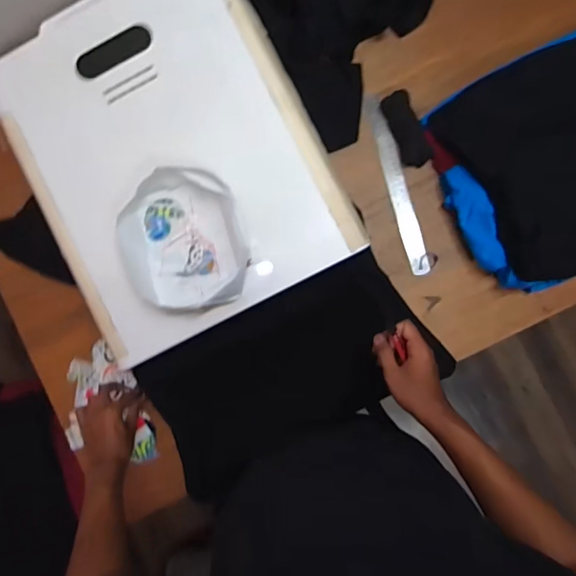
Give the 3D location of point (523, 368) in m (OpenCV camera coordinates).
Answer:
(0.790, 0.274, 1.578)

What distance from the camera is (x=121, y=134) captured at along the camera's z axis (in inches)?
25.43

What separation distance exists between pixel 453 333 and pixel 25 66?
2.592ft

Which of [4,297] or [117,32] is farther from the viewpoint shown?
[4,297]

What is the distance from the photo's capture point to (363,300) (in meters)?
0.758

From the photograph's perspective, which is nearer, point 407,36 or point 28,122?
point 28,122

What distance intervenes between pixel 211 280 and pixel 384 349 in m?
0.255

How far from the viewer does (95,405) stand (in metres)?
0.694

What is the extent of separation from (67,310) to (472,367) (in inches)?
51.96

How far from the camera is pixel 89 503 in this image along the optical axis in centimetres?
57.1

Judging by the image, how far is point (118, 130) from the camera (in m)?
0.645

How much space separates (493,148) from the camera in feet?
2.388

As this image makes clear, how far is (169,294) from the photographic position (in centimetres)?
61.9

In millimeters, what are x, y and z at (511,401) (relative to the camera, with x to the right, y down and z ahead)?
(748, 385, 1573)

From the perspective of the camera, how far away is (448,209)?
78.6 centimetres

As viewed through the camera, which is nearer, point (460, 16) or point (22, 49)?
point (22, 49)

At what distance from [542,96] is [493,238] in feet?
0.696

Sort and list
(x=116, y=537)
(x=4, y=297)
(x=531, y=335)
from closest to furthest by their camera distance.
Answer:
(x=116, y=537) → (x=4, y=297) → (x=531, y=335)

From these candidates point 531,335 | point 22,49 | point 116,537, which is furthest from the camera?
point 531,335

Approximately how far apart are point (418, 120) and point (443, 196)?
0.444ft

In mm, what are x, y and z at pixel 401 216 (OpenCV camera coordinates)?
(195, -124, 804)

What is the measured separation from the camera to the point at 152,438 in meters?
0.767
